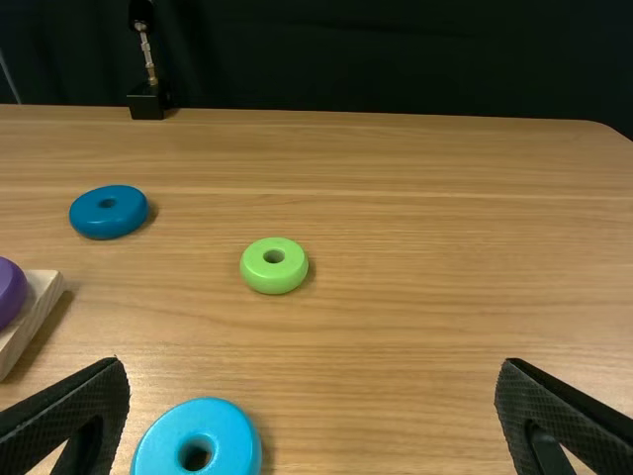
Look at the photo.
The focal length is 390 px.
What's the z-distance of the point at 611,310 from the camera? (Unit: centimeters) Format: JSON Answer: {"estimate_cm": 29.4}
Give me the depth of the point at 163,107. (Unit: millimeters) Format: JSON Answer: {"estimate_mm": 557}
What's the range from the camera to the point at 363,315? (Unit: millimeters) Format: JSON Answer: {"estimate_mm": 284}
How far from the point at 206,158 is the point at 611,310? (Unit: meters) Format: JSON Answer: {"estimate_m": 0.425}
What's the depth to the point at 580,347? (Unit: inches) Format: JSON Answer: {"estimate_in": 10.5}
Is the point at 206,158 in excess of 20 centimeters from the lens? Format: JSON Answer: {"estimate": true}
